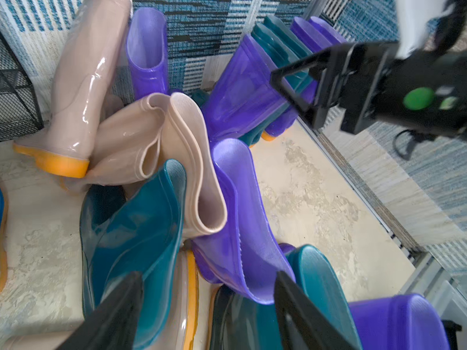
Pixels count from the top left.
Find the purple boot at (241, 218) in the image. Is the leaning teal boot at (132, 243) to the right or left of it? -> left
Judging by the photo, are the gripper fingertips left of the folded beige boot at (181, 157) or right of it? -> right
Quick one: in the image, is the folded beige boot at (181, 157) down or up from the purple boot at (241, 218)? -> up
